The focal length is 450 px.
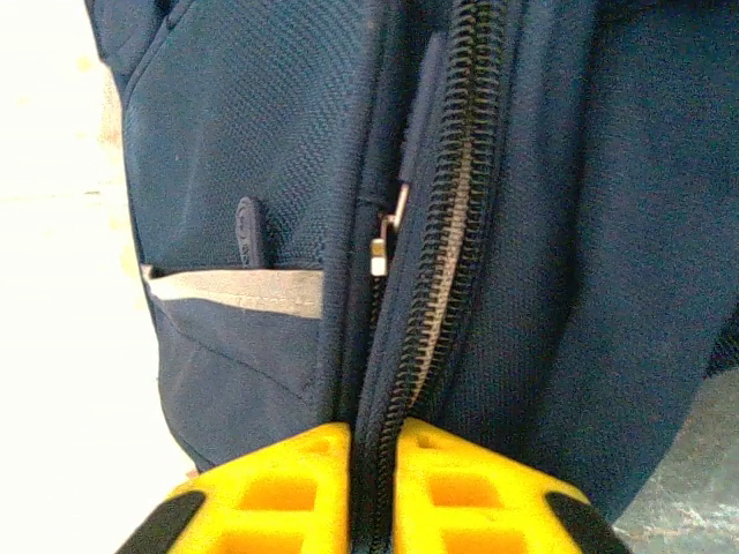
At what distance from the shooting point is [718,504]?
117 millimetres

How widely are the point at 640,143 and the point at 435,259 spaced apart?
0.139 feet

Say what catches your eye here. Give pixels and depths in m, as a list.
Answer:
- zipper track [450, 231]: 0.081 m

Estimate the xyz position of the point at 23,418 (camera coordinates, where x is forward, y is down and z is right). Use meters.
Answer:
(0.604, 0.196, -0.474)

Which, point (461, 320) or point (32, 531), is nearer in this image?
point (461, 320)

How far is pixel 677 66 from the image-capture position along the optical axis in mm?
77

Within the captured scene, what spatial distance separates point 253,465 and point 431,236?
0.048 m

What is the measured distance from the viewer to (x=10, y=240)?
2.175ft

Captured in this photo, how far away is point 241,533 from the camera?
0.190 ft

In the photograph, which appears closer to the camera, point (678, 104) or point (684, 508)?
point (678, 104)

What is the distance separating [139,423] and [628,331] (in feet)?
2.457

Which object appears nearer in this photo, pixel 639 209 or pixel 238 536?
pixel 238 536

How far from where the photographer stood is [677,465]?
122 millimetres

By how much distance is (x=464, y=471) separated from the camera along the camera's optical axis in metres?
0.071

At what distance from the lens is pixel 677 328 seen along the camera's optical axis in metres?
0.083

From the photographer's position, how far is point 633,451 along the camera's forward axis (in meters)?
0.090

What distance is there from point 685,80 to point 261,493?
3.85 inches

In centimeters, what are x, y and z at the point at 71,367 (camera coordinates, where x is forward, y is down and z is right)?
(65.2, 13.8, -44.2)
